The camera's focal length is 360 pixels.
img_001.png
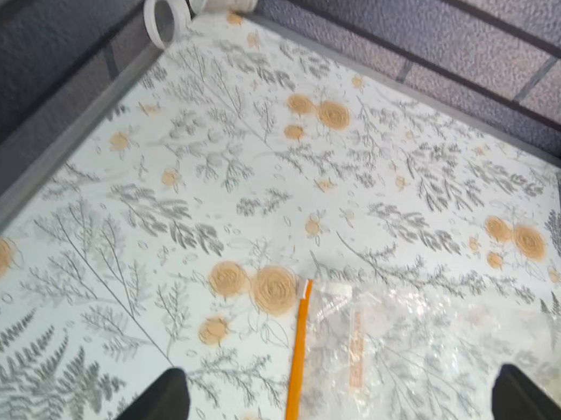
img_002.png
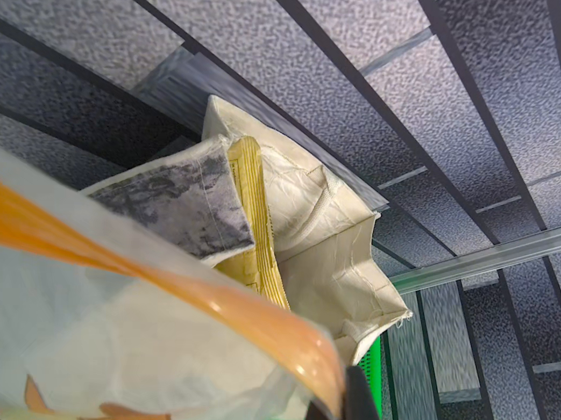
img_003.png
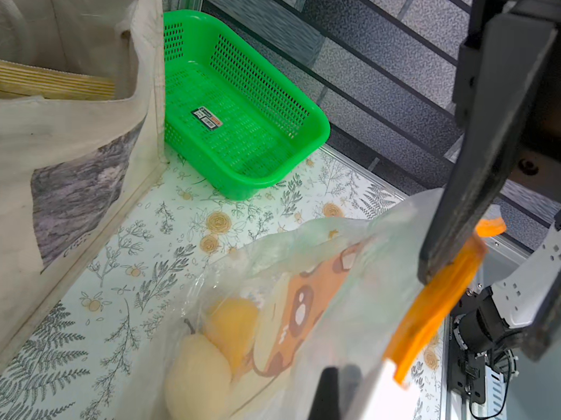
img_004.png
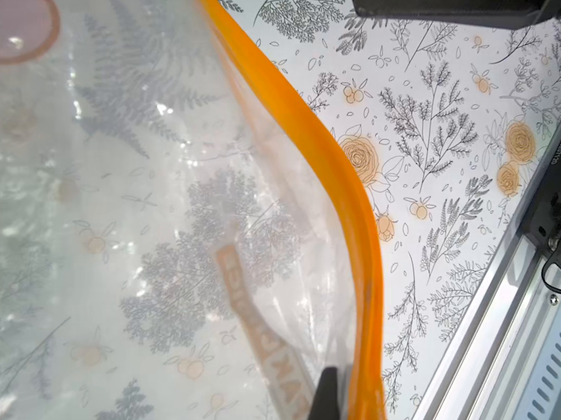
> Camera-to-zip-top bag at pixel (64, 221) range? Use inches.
About 9.6 inches
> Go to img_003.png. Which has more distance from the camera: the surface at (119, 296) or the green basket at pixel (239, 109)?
The green basket at pixel (239, 109)
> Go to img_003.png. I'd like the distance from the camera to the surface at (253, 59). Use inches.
About 28.6 inches
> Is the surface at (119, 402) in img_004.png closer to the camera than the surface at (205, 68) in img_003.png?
Yep
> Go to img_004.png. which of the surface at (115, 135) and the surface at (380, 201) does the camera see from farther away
The surface at (380, 201)
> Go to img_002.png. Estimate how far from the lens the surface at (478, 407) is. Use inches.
About 24.8 inches
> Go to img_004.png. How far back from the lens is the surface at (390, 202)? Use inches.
About 11.6 inches
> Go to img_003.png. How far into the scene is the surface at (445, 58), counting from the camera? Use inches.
About 25.0 inches
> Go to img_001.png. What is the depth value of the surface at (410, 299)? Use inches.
About 13.3 inches
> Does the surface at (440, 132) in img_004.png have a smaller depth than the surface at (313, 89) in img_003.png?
Yep
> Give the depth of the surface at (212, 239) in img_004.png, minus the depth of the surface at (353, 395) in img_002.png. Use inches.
7.0 inches
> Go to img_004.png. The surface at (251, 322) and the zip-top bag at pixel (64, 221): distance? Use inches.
About 5.2 inches
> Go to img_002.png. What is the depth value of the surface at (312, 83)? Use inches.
About 13.2 inches
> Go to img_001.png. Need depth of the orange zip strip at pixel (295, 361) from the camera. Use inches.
About 12.0 inches
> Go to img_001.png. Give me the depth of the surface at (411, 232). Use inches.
About 14.5 inches
